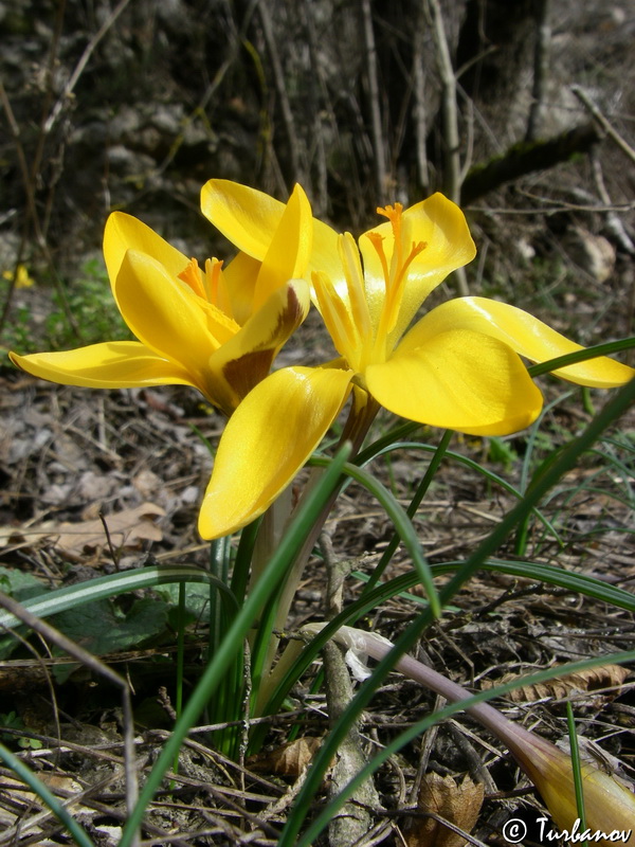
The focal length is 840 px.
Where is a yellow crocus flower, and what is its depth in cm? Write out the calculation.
Position in the image: (194, 311)
Opposite edges: (33, 375), (306, 263)
Span in pixels = √((306 - 33)² + (375 - 263)²) = 295 px
Physical span ≈ 5.2 cm
Distance from the camera = focal length · physical span / span in pixels = 840 · 5.2 / 295 = 14.8 cm
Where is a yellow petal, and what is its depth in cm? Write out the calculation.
Position in the image: (104, 366)
Opposite edges: (13, 362), (188, 375)
Span in pixels = √((188 - 13)² + (375 - 362)²) = 175 px
Physical span ≈ 3.1 cm
Distance from the camera = focal length · physical span / span in pixels = 840 · 3.1 / 175 = 14.9 cm
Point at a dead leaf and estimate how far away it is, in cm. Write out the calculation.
Position in the image: (565, 684)
Opposite edges: (484, 687), (629, 673)
Span in pixels = √((629 - 484)² + (687 - 673)²) = 146 px
Physical span ≈ 3.2 cm
Distance from the camera = focal length · physical span / span in pixels = 840 · 3.2 / 146 = 18.4 cm
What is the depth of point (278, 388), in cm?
13.7
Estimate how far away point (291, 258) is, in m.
0.144
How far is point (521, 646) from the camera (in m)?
0.194
